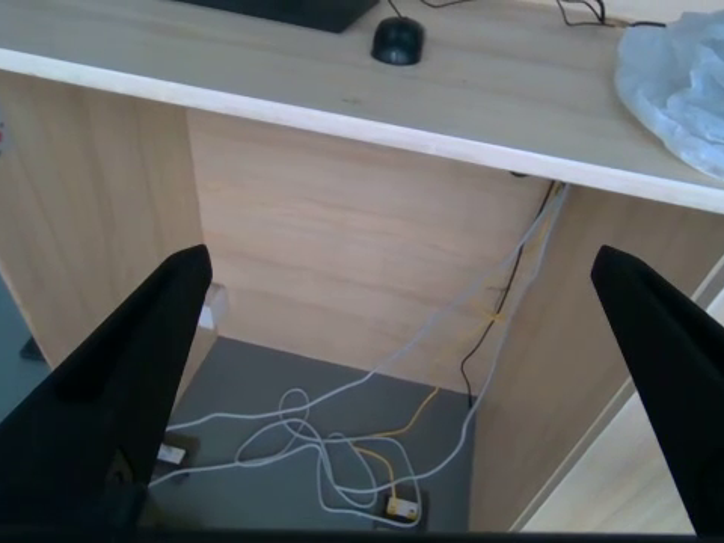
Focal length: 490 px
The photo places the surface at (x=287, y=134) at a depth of 90.0 cm.
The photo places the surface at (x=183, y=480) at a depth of 108.3 cm.
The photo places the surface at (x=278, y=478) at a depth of 109.2 cm.
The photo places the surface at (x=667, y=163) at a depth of 36.3 cm.
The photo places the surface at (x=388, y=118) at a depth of 36.4 cm.
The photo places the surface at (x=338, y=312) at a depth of 117.5 cm.
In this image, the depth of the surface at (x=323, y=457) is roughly 112.3 cm.
